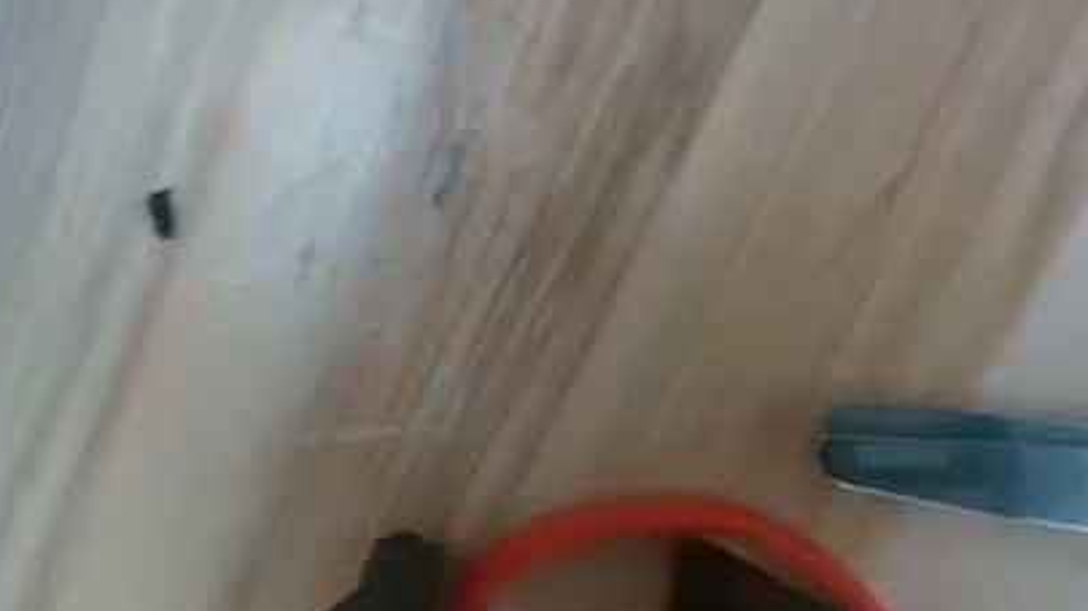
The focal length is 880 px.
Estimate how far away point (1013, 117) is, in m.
0.094
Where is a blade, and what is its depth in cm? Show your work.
Location: (1065, 475)
Edge pixels: (1023, 516), (1037, 421)
Size in pixels = √((1037 − 1023)² + (516 − 421)²) = 96 px
Actual size ≈ 1.1 cm
Depth = focal length × actual size / size in pixels = 880 × 1.1 / 96 = 10.1 cm
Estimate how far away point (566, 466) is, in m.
0.103
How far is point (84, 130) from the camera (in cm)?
9.8
